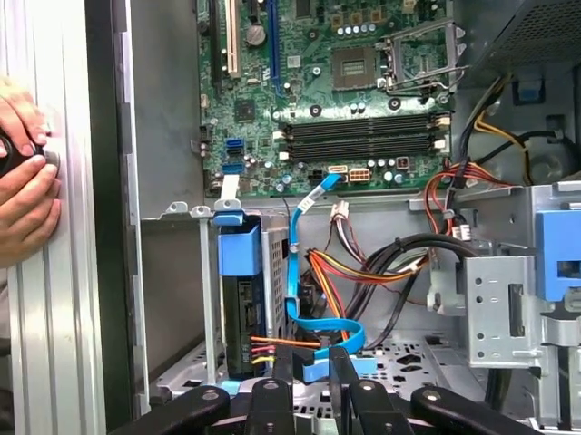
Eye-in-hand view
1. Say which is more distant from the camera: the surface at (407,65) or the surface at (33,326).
surface at (33,326)
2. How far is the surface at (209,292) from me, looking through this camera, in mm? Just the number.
229
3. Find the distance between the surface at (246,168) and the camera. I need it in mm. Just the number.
364
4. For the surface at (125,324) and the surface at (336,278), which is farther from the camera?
surface at (336,278)
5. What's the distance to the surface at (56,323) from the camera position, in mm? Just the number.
430
